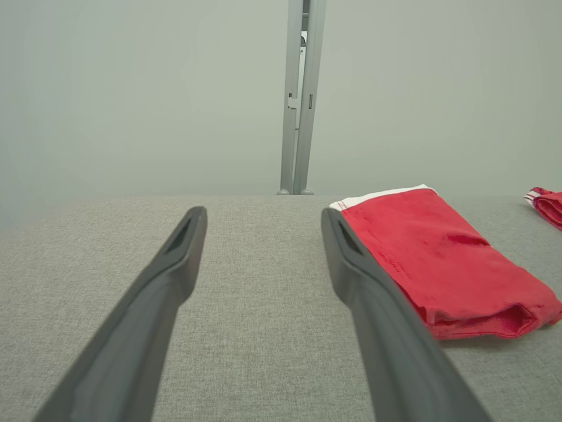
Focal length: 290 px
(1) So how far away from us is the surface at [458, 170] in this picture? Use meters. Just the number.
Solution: 0.881
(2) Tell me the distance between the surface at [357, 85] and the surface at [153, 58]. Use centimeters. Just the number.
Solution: 50.2
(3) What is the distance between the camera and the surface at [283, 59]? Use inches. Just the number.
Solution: 26.5
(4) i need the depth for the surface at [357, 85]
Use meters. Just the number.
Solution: 0.725
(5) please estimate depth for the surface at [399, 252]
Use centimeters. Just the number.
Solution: 26.8
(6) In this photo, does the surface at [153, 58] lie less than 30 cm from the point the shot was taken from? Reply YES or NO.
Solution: NO
